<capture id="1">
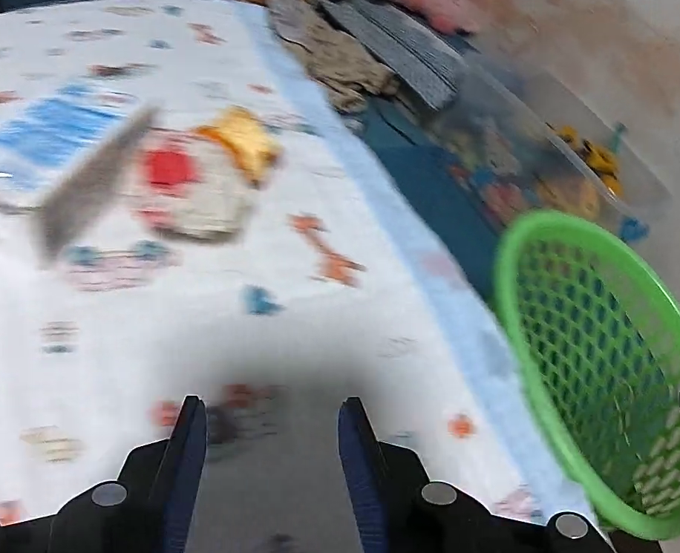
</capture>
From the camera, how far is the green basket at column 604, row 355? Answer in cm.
41.6 centimetres
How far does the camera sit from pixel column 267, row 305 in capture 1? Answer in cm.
21.3 centimetres
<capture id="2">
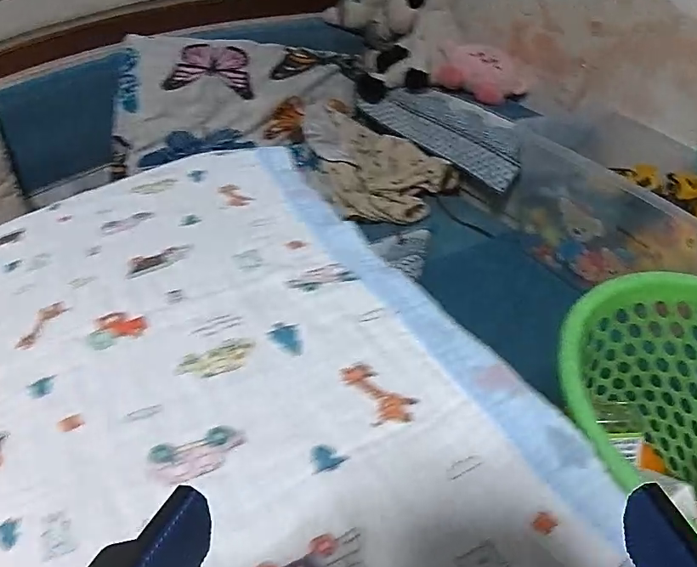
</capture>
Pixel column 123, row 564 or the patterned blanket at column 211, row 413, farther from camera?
The patterned blanket at column 211, row 413
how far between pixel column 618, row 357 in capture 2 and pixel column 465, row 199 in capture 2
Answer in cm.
79.2 centimetres
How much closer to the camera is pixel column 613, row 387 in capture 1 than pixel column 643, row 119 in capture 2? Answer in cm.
50.7 centimetres
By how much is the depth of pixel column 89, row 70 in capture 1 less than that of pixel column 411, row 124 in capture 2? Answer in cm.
93.1 centimetres
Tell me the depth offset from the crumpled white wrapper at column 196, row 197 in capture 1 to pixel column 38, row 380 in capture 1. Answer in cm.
-4.4 centimetres
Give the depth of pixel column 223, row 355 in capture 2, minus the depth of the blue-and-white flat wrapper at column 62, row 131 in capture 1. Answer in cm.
13.2 centimetres
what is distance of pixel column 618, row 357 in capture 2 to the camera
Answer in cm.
40.3 centimetres
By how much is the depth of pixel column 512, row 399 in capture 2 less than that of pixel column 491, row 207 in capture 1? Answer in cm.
56.3 centimetres
